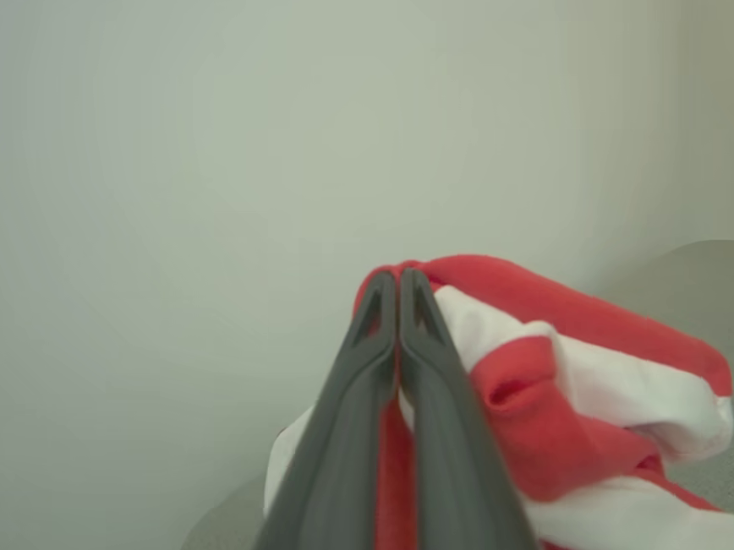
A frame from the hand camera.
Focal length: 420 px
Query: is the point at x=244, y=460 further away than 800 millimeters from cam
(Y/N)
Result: N
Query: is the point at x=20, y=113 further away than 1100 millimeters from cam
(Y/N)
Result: N
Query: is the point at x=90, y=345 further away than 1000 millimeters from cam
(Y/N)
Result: N
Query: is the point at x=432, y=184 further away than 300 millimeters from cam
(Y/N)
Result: Y
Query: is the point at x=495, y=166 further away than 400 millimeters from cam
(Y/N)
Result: Y
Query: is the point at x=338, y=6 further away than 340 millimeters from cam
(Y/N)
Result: Y
